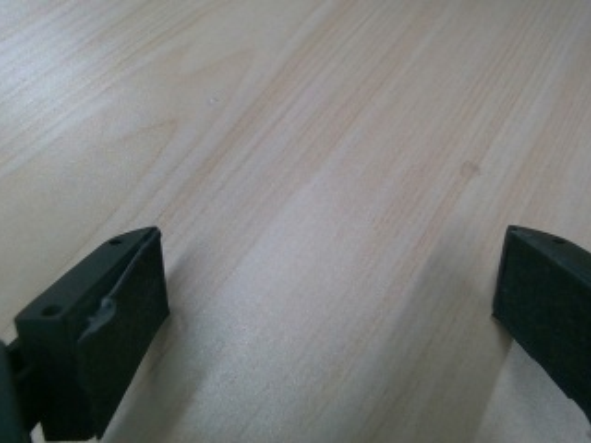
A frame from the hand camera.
(1) Quick check: how far is the spot at <259, 61> from the spot at <248, 163>?
a: 2.4 centimeters
b: 4.5 centimeters
Solution: b
(2) What's the depth to the spot at <540, 384>?
a: 18.2 centimeters
b: 9.8 centimeters
Solution: b
(3) The spot at <433, 82> is how far from the camera?
a: 14.3 centimeters
b: 44.6 centimeters
c: 25.2 centimeters
d: 8.1 centimeters
Solution: a
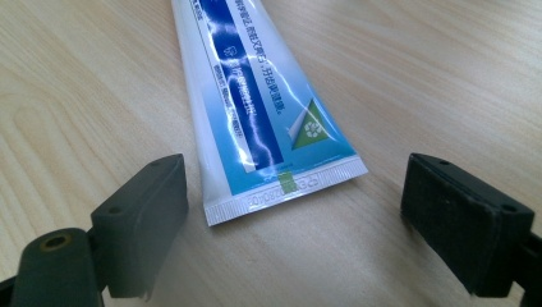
(4) Quick check: how far is the spot at <129, 285> from the spot at <477, 230>?
a: 3.7 centimeters
b: 7.8 centimeters
Solution: b
(5) What's the depth to the spot at <205, 200>?
a: 16.3 centimeters
b: 9.7 centimeters
Solution: b
(6) The spot at <477, 230> is how far from the camera?
a: 13.1 centimeters
b: 6.1 centimeters
Solution: b
